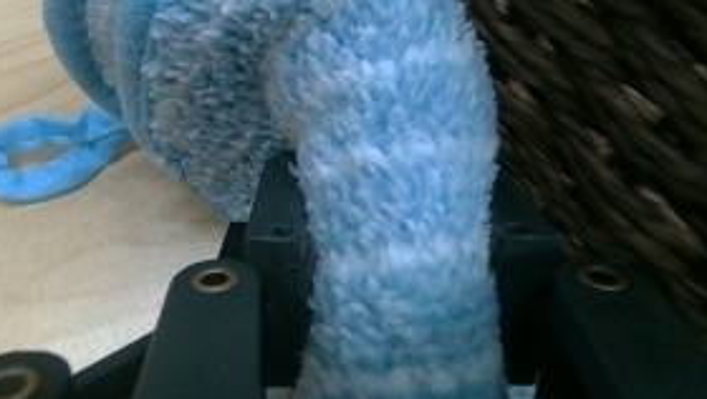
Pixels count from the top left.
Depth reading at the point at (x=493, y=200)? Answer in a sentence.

Along the camera's viewing axis, the point at (x=493, y=200) is 3.4 inches out.

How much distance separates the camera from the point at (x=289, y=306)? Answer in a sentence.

The estimated depth of the point at (x=289, y=306) from the camera is 3.0 inches.

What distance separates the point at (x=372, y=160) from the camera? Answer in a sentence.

Along the camera's viewing axis, the point at (x=372, y=160) is 2.9 inches out.

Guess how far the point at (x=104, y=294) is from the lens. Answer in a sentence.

The point at (x=104, y=294) sits 5.0 inches from the camera.

